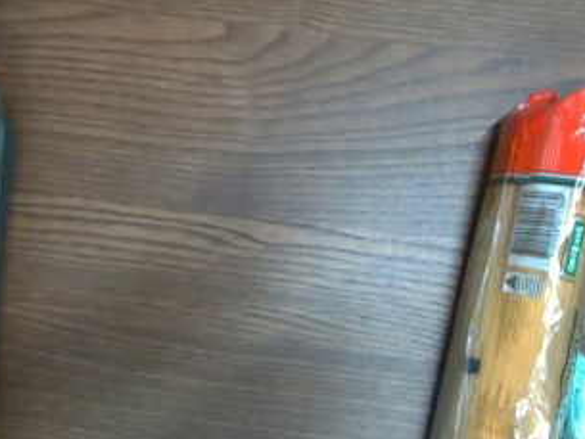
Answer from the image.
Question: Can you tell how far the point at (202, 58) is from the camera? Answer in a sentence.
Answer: In this image, the depth of the point at (202, 58) is roughly 38.4 cm.

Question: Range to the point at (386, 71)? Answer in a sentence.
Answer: The z-distance from the camera to the point at (386, 71) is 38.4 cm.

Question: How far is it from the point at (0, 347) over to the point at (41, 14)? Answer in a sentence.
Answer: The point at (0, 347) and the point at (41, 14) are 20.7 cm apart.

